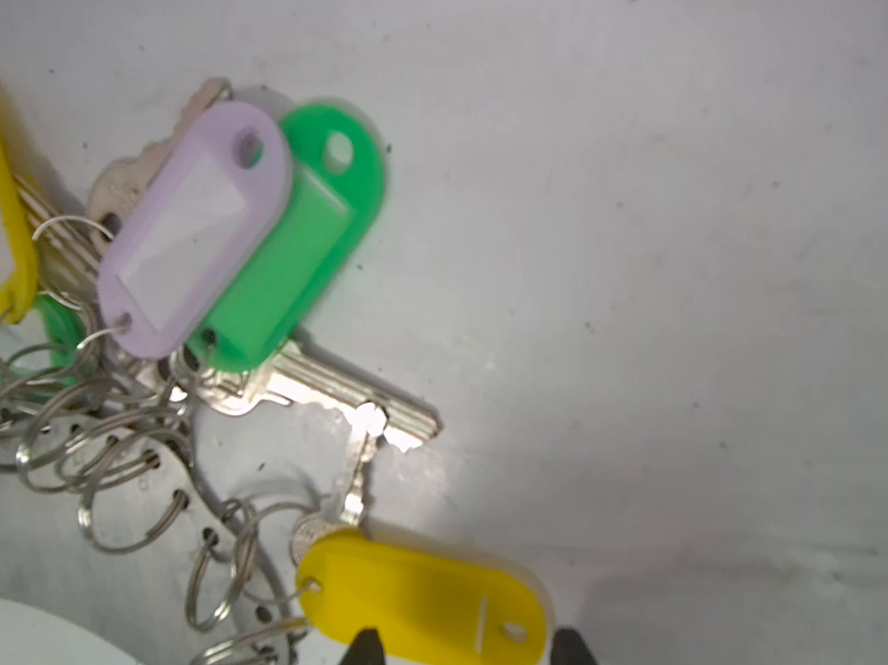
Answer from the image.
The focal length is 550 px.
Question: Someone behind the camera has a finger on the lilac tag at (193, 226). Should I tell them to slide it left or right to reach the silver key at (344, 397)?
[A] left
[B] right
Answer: [B] right

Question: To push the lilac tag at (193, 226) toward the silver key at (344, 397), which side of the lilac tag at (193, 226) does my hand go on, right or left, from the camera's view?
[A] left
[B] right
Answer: [A] left

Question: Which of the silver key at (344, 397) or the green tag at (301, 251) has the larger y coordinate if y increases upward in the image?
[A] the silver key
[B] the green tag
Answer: [B] the green tag

